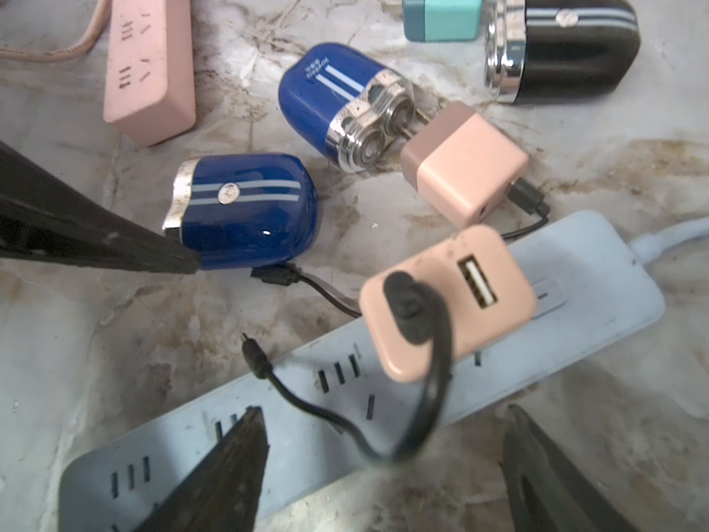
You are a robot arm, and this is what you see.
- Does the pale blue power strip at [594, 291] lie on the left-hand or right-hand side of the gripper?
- I'd say right.
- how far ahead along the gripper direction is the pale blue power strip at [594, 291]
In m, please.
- 0.033 m forward.
